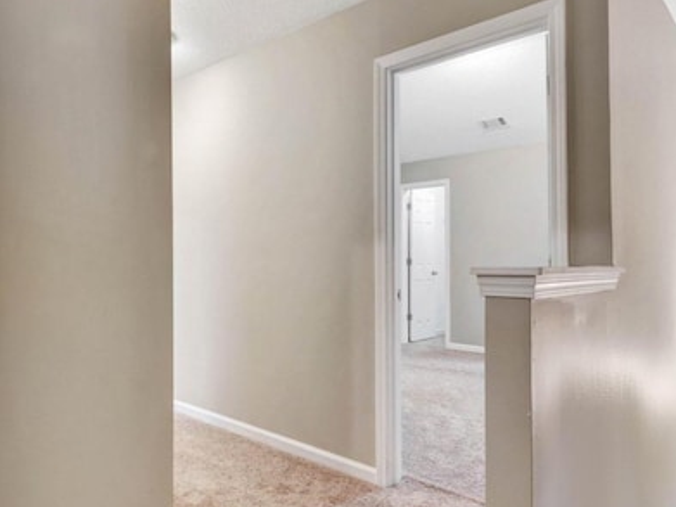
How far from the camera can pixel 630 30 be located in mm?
2225

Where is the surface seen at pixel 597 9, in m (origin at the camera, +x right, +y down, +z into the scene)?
(0.95, -0.90, 1.99)

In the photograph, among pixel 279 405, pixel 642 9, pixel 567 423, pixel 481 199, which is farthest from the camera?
pixel 481 199

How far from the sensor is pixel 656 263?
2618mm

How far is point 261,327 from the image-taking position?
3085mm

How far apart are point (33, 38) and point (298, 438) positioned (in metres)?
2.27

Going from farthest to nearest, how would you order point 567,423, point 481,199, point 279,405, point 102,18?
point 481,199 → point 279,405 → point 102,18 → point 567,423

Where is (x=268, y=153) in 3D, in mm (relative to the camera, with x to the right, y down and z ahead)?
(-425, -605, 3085)

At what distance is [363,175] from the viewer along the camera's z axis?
264cm

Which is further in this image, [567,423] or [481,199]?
[481,199]

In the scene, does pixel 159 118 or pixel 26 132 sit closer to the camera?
pixel 26 132

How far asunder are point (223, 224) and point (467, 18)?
1870mm

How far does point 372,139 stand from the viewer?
8.56 feet

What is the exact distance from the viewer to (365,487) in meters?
2.49

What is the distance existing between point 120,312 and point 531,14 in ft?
6.48

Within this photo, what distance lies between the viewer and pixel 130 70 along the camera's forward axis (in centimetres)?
186

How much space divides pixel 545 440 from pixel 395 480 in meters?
1.42

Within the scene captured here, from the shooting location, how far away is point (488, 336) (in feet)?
4.20

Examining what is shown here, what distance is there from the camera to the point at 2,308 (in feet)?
4.93

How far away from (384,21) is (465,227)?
428 cm

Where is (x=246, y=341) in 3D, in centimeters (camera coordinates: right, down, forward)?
(-58, 55, 316)

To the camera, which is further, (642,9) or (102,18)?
(642,9)

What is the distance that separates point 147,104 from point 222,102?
5.03ft
